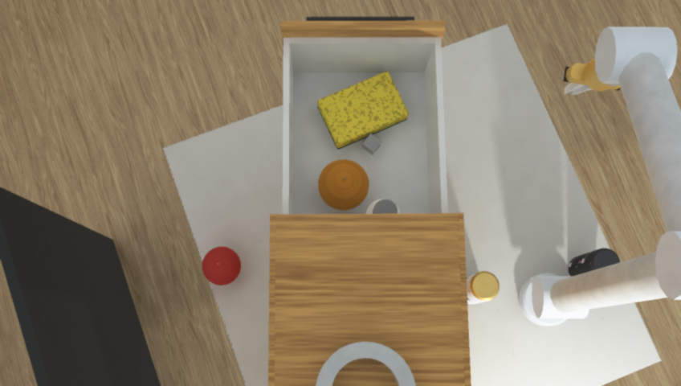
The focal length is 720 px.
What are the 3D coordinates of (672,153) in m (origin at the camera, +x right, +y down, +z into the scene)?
(0.397, -0.047, 0.862)

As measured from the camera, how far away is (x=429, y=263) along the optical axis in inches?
33.23

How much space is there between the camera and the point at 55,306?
1414mm

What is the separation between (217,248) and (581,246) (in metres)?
0.715

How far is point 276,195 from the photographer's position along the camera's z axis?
1.443m

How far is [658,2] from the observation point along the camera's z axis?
2.252 metres

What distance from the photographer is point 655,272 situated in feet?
2.846

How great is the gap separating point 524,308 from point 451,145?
35.4cm

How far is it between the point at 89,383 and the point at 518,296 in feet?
2.852

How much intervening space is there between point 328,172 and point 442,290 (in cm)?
22.5

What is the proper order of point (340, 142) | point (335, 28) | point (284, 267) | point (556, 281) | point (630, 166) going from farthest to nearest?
point (630, 166), point (556, 281), point (340, 142), point (335, 28), point (284, 267)

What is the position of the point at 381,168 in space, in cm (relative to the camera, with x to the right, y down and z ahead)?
(5.8, -3.4, 100.9)

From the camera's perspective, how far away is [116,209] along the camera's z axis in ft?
6.862

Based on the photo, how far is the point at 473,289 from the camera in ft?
4.197

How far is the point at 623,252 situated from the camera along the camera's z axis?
2.093m

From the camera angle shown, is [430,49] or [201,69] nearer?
[430,49]

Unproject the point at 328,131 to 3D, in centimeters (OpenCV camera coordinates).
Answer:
(-1.8, -8.7, 101.8)

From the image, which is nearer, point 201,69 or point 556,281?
point 556,281

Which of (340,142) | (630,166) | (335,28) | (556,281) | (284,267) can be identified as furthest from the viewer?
(630,166)

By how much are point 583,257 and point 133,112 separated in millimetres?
1387

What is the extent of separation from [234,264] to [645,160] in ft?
2.489

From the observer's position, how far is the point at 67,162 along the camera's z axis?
211.7 centimetres

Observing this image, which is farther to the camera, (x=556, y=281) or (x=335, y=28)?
(x=556, y=281)
